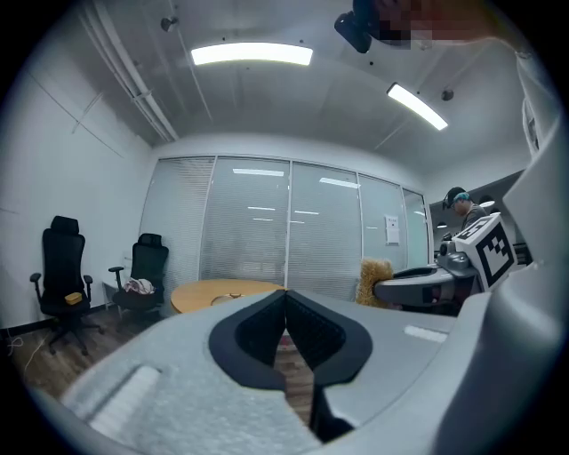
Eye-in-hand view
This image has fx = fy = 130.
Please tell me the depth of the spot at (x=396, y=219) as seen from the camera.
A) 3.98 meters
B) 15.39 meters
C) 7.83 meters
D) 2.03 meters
D
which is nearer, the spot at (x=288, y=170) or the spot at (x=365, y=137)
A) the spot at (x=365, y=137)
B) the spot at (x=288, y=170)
B
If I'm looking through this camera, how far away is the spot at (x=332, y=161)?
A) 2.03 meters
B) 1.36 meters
A
